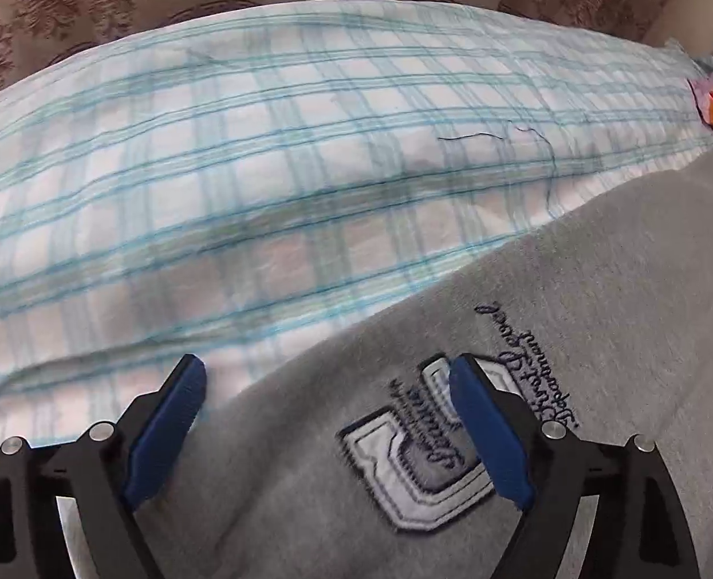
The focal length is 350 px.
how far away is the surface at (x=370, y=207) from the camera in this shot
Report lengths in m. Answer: 0.133 m
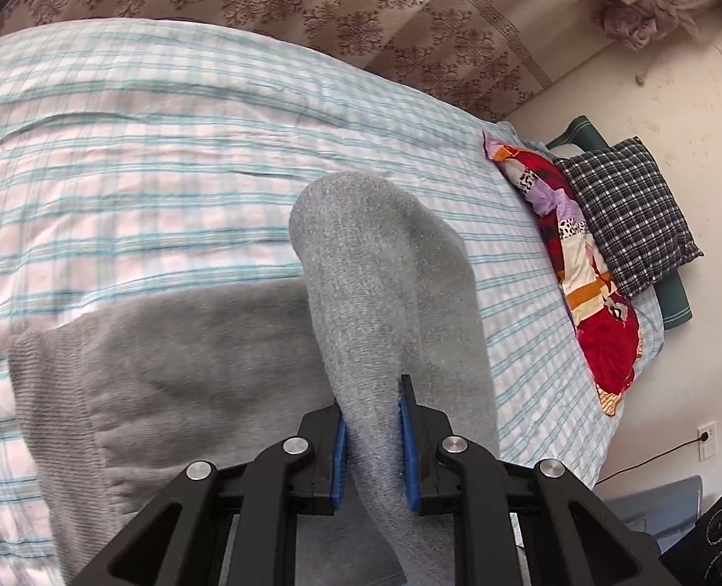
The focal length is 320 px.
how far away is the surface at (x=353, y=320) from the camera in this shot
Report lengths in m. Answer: 0.115 m
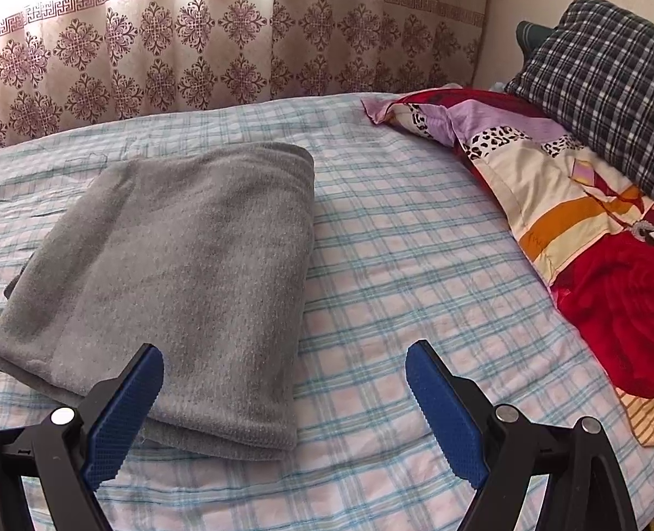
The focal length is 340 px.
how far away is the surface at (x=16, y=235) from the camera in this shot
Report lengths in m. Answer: 0.285 m
